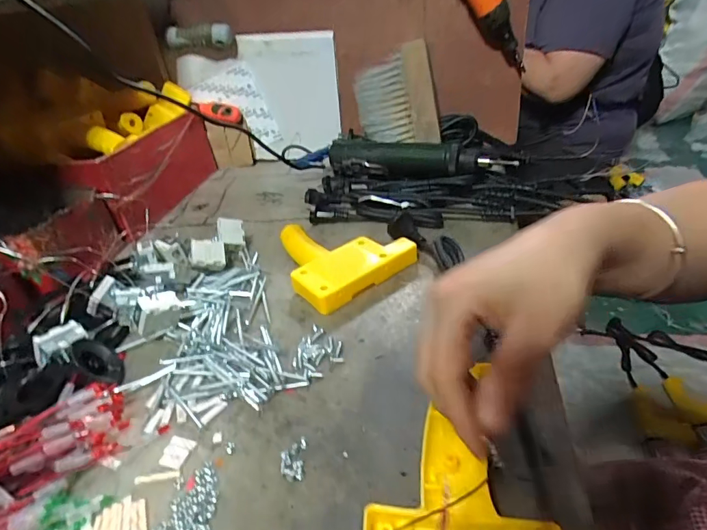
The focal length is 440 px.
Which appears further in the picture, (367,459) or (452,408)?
(367,459)

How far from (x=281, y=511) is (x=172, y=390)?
0.144 m

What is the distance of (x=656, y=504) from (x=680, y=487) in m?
0.032

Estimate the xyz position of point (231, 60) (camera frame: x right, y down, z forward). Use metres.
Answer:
(-0.198, -0.332, 0.714)

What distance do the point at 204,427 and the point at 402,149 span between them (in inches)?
15.93

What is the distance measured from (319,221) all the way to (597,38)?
825mm

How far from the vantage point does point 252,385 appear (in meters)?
0.348

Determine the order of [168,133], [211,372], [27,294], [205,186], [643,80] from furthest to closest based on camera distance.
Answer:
[643,80] → [205,186] → [168,133] → [27,294] → [211,372]

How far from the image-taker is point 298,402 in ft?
1.104

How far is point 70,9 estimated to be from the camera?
0.537 meters

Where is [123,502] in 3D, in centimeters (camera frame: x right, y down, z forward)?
(-15.0, 15.5, 28.2)

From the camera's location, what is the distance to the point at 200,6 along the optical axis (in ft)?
2.354

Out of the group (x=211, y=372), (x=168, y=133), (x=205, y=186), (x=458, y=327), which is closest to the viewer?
(x=458, y=327)

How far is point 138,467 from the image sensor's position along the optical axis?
1.001ft

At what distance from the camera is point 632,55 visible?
99.8 centimetres

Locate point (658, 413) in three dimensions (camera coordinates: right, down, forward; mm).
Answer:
(770, 376, 1097)

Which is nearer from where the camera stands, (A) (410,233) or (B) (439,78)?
(A) (410,233)

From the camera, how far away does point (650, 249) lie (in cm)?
27.0

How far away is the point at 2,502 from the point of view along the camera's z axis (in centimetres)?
28.1

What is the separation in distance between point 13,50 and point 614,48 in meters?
1.110

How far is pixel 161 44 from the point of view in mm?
706

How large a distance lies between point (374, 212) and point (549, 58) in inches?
27.73

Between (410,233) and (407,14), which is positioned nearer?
(410,233)
